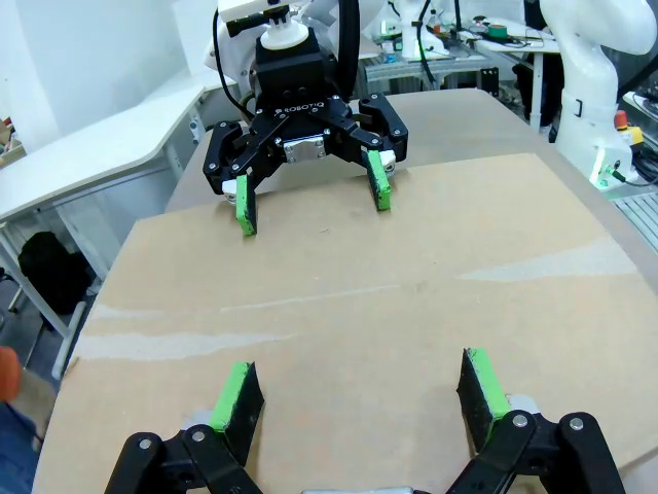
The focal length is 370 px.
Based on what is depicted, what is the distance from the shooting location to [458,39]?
5.676 feet

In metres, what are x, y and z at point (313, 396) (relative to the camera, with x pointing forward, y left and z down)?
(0.145, 0.007, 0.059)

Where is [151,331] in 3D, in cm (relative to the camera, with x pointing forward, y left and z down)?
(18.7, 9.8, 4.4)

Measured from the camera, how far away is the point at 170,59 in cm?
215.8

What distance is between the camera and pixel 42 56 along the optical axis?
1.07 m

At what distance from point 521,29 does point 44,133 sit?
2.48 metres

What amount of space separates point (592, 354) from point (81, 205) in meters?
1.83

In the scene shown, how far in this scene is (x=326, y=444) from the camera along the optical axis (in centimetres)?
12.7

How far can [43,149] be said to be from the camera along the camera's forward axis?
1092 mm

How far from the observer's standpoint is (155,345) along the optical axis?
0.18m

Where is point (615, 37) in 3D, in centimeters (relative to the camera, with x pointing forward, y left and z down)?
(40.1, -46.8, -35.1)

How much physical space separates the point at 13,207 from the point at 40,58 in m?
0.88

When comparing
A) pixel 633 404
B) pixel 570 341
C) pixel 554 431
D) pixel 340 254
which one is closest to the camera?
pixel 554 431

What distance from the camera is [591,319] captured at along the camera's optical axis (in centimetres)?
14.6

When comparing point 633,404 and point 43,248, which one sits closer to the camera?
point 633,404

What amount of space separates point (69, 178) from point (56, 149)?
45.5cm

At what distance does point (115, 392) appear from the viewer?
0.512ft

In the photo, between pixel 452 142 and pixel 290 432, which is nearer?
pixel 290 432

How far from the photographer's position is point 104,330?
0.20 metres

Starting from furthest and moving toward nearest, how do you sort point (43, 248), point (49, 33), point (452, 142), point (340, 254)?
point (43, 248), point (49, 33), point (452, 142), point (340, 254)

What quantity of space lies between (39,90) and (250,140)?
1.53 meters

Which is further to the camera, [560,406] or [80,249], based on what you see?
[80,249]

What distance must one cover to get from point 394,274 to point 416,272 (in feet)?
0.04
